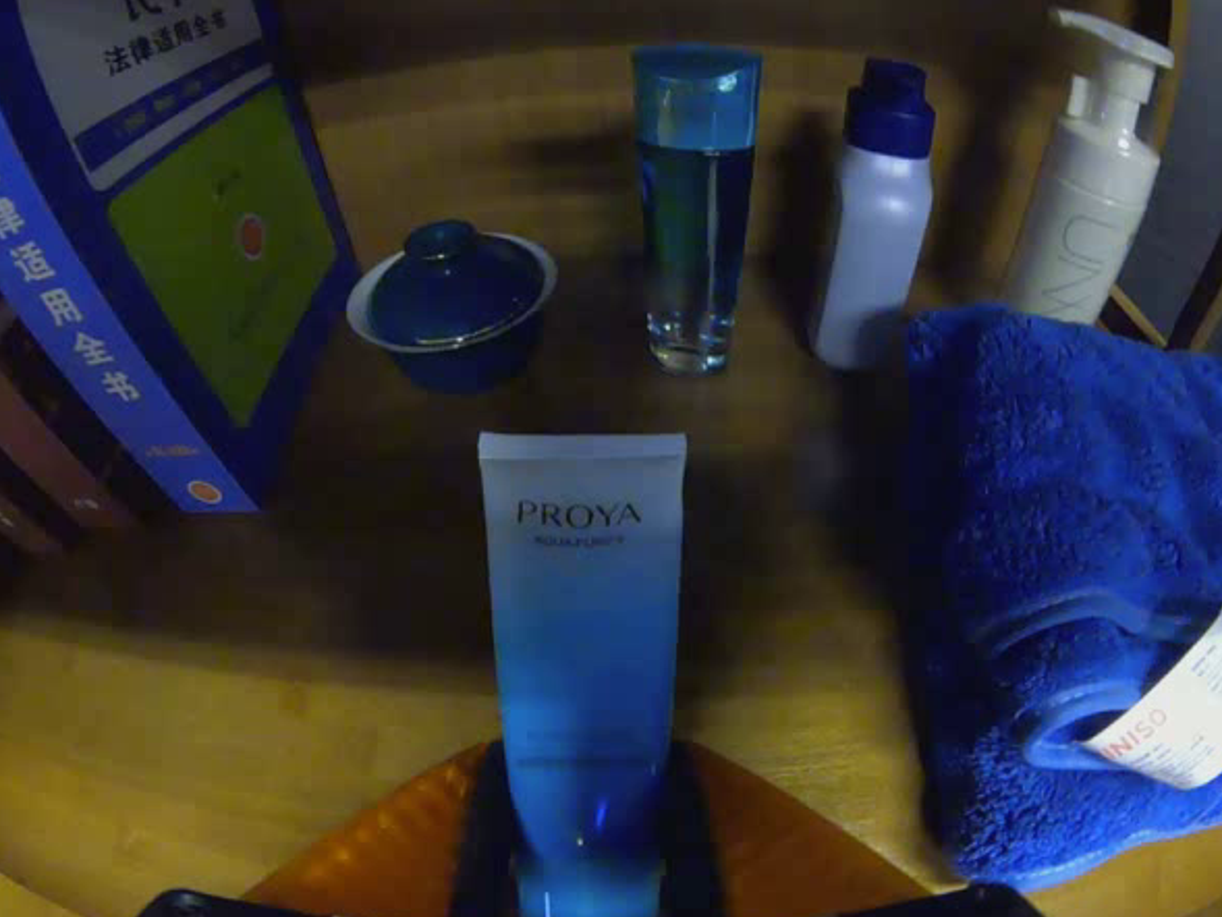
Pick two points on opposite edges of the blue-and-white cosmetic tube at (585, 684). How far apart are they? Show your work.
True span: about 3.1 cm
Edge pixels: (498, 684), (673, 684)
Apparent span = 673 - 498 = 175 px
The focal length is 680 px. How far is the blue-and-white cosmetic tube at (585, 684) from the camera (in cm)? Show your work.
Depth = focal length * true span / apparent span = 680 * 3.1 / 175 = 12.0 cm
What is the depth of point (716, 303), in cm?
22.3
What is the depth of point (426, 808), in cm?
10.8
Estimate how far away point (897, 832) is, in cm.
14.0
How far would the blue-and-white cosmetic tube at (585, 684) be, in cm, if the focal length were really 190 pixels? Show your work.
Depth = focal length * true span / apparent span = 190 * 3.1 / 175 = 3.4 cm
